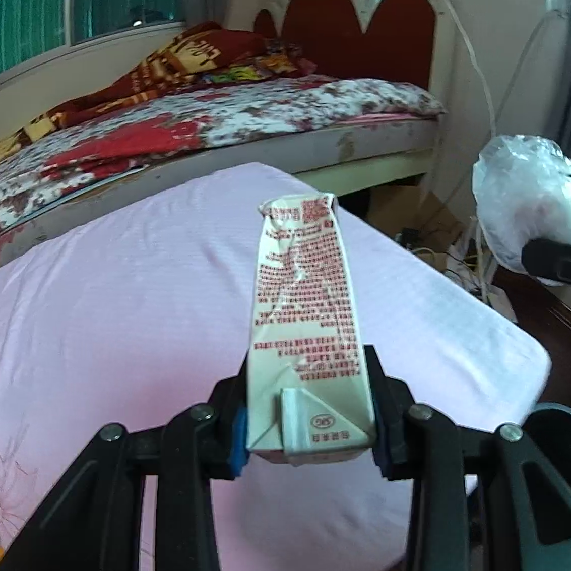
The real width of the crumpled drink carton at column 306, row 315 is roughly 34 mm.
Measured from the camera, the crumpled drink carton at column 306, row 315 is 100 mm away.
A string stretched from the crumpled drink carton at column 306, row 315 to the bag at column 538, row 214 would measure 113 mm.
